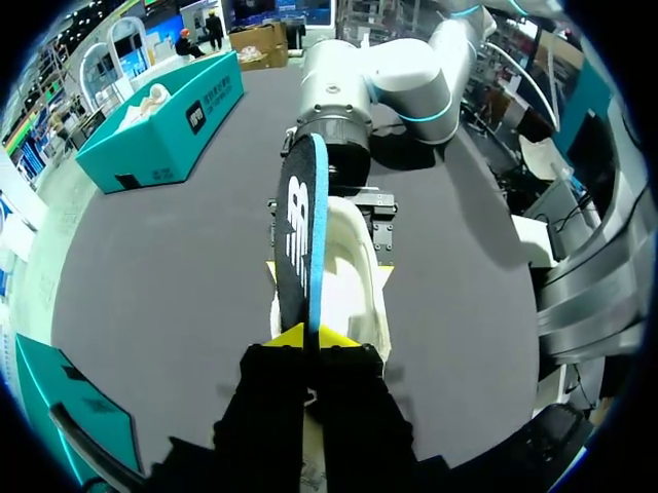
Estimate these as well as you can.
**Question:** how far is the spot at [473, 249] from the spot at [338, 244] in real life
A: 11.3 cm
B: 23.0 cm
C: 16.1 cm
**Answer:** B

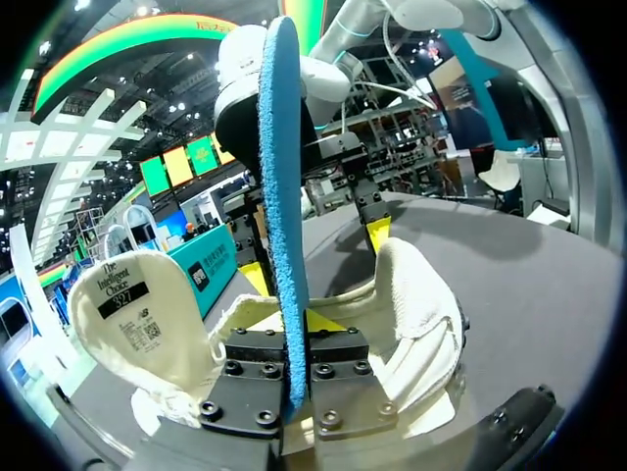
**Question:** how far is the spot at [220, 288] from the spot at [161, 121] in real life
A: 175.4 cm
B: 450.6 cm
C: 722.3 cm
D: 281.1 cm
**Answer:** C

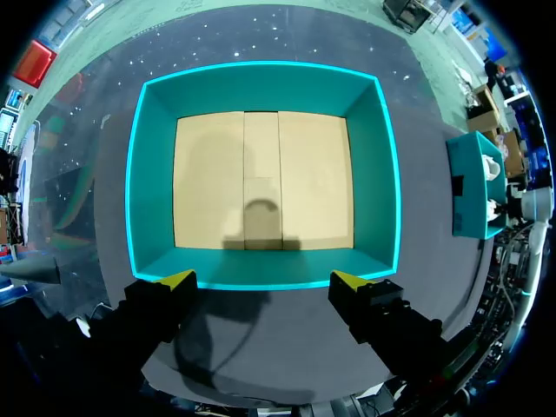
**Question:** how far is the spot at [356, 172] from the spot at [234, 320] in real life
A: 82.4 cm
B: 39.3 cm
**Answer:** B

